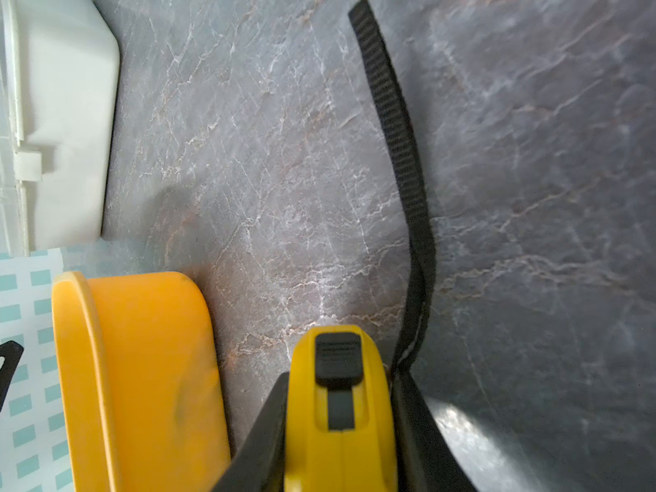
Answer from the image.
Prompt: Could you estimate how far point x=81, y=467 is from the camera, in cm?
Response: Depth: 24.9cm.

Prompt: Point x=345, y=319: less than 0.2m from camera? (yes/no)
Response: Yes.

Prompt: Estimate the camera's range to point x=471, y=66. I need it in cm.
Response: That's 7.9cm.

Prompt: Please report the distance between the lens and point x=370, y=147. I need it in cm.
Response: About 10.5cm from the camera.

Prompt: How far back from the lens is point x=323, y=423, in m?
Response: The depth is 0.068m.

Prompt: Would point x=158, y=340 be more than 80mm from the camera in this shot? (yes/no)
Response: Yes.

